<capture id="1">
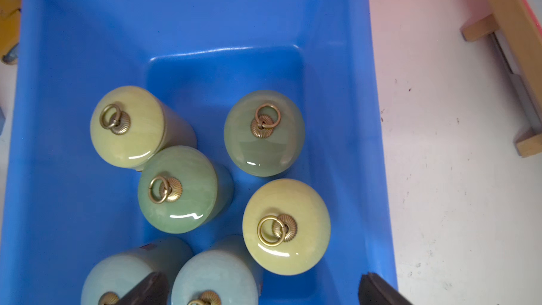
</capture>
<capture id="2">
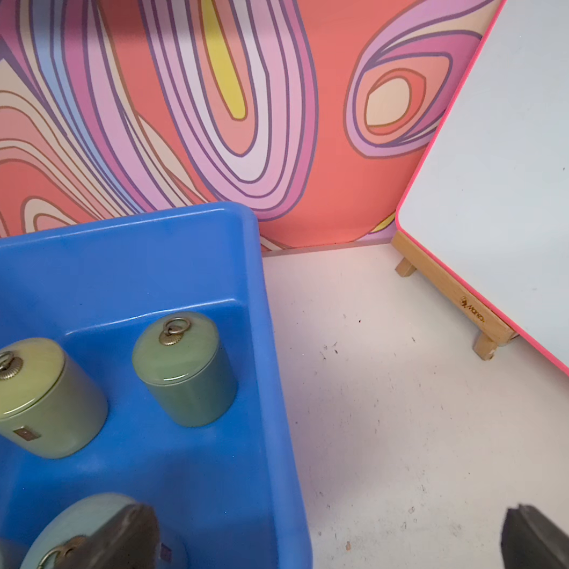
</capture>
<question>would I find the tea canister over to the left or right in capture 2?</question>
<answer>left</answer>
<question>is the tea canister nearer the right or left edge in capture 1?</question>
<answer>left</answer>
